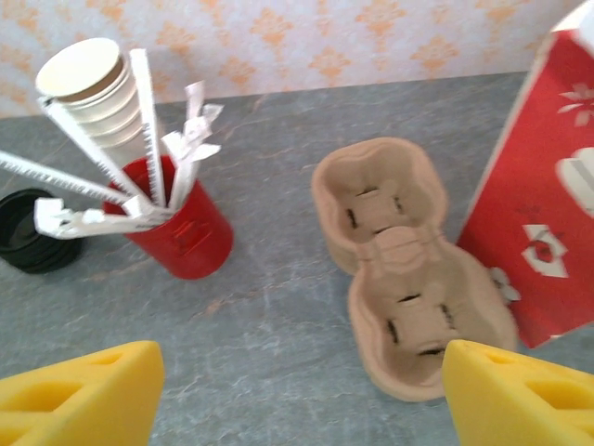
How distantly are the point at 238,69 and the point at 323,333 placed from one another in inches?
15.92

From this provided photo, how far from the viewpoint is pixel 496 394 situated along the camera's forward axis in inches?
2.73

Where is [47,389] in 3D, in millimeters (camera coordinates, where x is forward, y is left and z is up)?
(71, 50, -34)

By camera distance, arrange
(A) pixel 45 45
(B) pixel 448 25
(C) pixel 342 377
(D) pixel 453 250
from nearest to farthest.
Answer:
(D) pixel 453 250 < (C) pixel 342 377 < (B) pixel 448 25 < (A) pixel 45 45

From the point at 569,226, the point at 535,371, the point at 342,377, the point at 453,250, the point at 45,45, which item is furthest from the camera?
the point at 45,45

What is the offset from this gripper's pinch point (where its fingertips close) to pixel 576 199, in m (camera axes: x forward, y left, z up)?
(0.101, -0.149, 0.046)

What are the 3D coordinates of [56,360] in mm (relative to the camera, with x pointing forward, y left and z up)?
(402, 274, -157)

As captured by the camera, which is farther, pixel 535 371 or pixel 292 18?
pixel 292 18

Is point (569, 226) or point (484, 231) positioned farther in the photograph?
point (484, 231)

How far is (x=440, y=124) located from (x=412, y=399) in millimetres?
351

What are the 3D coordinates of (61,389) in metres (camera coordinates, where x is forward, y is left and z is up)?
(0.071, 0.047, -0.034)

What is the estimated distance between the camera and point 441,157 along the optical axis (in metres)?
0.445

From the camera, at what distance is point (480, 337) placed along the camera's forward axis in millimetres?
265

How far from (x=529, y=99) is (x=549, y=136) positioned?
0.022m

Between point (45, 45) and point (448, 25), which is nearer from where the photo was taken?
point (448, 25)

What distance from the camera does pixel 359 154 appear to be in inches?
12.93

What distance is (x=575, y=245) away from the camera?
211 millimetres

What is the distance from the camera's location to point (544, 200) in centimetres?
21.7

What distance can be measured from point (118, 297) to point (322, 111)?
36.6 cm

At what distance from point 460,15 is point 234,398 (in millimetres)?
507

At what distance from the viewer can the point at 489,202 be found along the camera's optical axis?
265 mm

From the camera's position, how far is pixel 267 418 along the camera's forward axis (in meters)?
0.333

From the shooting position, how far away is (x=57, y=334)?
418 mm

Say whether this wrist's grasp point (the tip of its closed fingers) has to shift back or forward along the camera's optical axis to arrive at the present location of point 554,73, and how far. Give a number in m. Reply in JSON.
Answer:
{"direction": "forward", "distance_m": 0.076}

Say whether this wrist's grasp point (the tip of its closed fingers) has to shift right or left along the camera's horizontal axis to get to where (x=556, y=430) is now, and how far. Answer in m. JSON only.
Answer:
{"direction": "right", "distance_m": 0.039}

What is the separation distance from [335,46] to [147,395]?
0.505 metres

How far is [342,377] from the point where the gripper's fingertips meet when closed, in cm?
27.3
